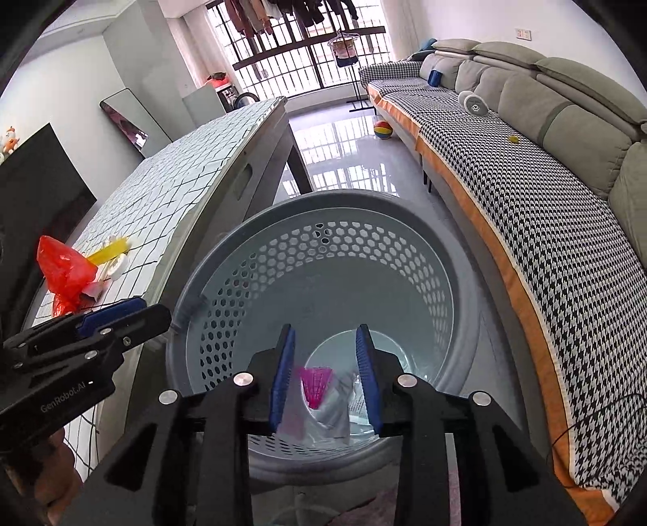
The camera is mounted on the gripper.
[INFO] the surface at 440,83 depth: 56 in
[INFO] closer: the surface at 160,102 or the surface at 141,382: the surface at 141,382
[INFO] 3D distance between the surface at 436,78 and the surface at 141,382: 93 in
